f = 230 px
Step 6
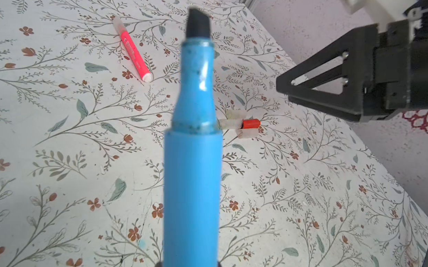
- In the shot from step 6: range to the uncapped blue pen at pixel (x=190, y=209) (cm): 5.6
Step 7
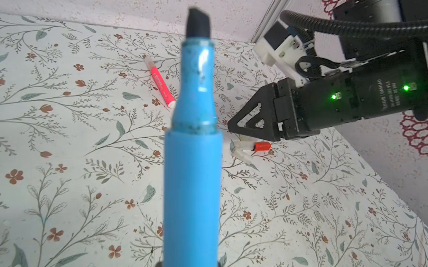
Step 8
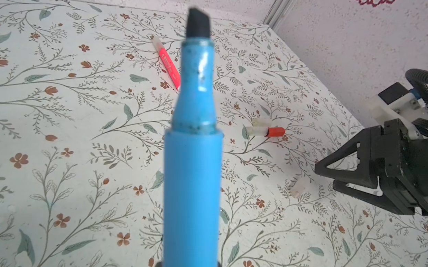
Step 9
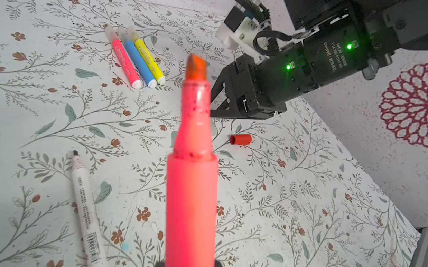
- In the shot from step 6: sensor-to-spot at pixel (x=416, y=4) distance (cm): 23.3
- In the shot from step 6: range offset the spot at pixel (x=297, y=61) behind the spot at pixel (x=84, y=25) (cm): 36.4
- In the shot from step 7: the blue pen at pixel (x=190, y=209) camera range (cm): 5.5
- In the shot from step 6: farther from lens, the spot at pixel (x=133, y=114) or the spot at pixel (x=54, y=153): spot at pixel (x=133, y=114)
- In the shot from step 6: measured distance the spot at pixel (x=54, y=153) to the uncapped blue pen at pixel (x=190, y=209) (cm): 24.2
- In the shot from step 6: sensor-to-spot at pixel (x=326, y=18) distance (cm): 64.7
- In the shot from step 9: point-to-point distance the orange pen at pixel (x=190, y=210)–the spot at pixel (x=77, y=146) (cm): 25.1
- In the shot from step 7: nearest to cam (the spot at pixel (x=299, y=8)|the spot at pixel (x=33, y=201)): spot at pixel (x=33, y=201)
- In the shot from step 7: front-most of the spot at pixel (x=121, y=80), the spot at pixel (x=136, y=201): spot at pixel (x=136, y=201)
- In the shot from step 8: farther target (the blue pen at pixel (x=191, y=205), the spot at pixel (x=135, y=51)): spot at pixel (x=135, y=51)
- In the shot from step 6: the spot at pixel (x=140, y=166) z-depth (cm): 27.3
